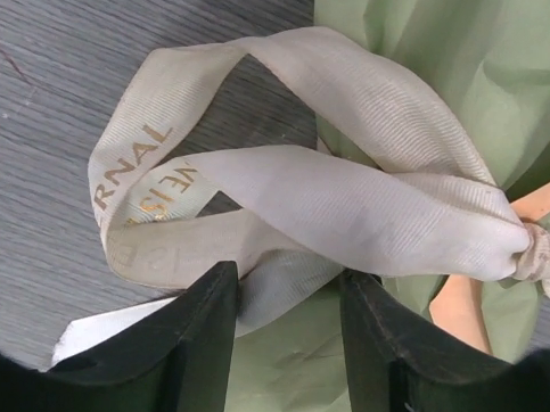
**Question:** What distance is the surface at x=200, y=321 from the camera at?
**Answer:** 0.097 metres.

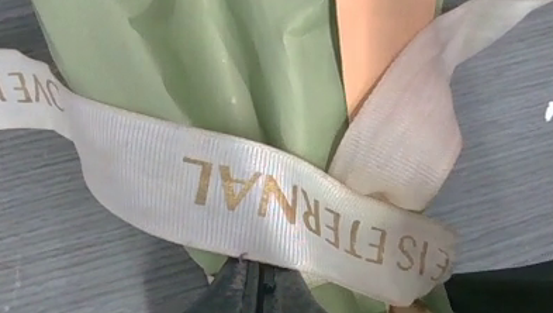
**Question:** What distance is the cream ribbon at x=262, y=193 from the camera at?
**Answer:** 0.135 metres.

